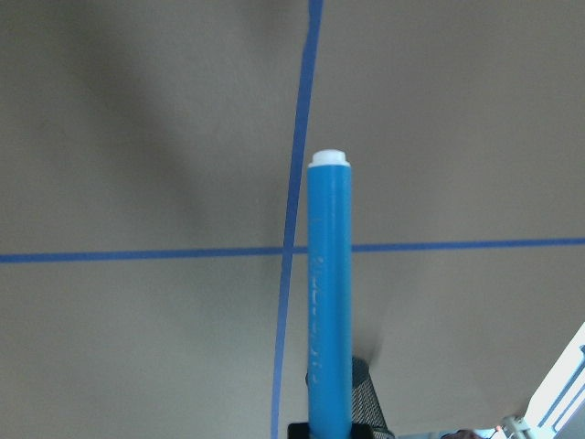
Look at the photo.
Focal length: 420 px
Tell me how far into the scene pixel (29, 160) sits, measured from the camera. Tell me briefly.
It's roughly 32.0 cm from the lens.

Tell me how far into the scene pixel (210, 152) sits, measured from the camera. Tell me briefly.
It's roughly 33.7 cm from the lens.

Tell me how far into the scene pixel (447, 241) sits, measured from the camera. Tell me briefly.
It's roughly 43.4 cm from the lens.

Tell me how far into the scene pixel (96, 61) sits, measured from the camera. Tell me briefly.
It's roughly 28.4 cm from the lens.

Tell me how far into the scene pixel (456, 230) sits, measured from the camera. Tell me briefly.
It's roughly 42.6 cm from the lens.

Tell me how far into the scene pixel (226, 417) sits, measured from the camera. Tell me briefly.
It's roughly 58.7 cm from the lens.

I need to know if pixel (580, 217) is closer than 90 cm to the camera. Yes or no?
Yes

